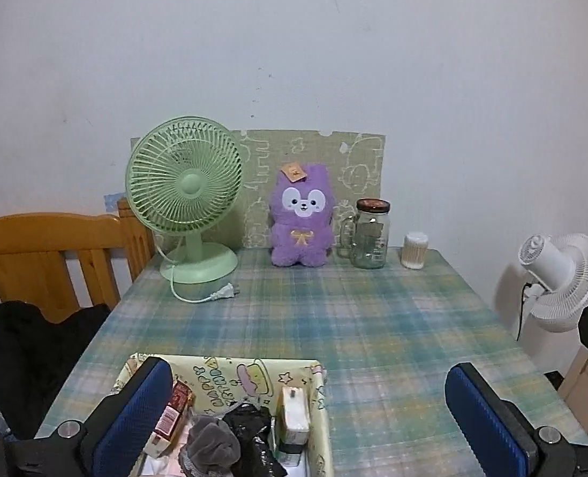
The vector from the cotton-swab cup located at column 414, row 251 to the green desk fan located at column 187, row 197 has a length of 18.9 inches.
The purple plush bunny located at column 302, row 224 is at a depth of 26.8 inches.
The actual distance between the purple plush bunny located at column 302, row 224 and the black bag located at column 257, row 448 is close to 19.5 inches.
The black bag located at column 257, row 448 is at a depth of 9.1 inches.
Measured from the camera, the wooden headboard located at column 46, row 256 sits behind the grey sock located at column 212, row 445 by 20.8 inches.
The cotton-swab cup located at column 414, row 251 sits 27.2 inches from the camera.
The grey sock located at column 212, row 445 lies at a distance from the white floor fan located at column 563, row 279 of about 34.5 inches.
